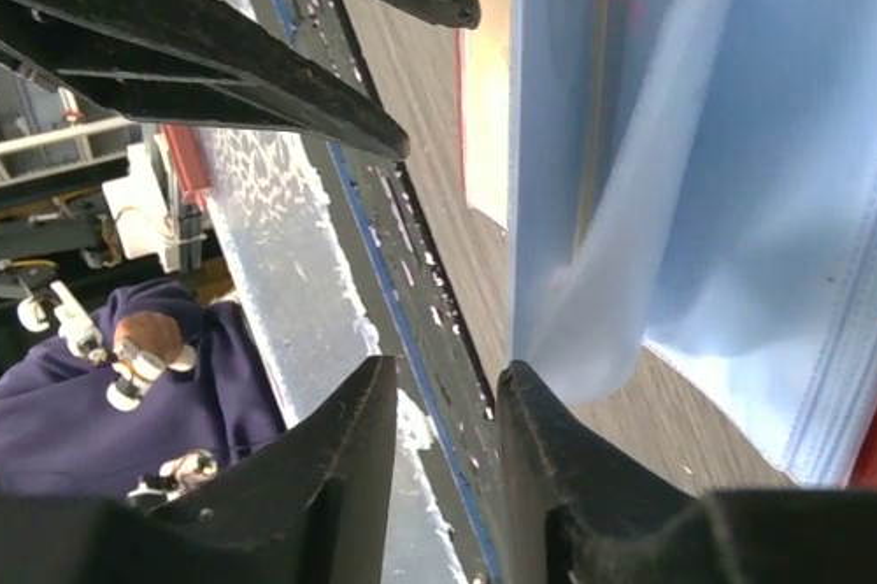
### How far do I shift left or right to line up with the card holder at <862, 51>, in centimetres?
right by 6.0

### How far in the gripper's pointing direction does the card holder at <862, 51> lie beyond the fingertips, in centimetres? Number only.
1.2

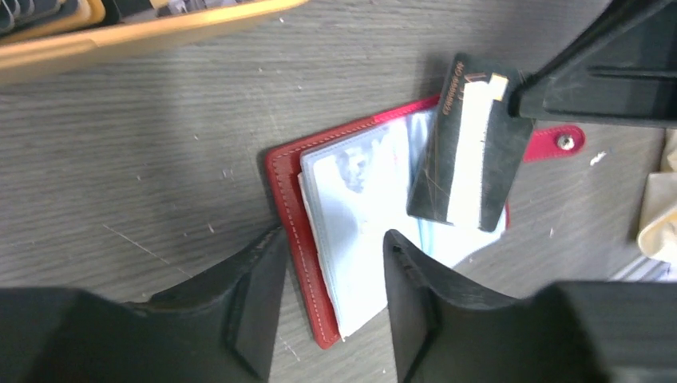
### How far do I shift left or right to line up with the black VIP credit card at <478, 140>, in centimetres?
right by 7.3

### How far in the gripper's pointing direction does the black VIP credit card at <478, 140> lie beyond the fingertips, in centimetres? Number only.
5.0

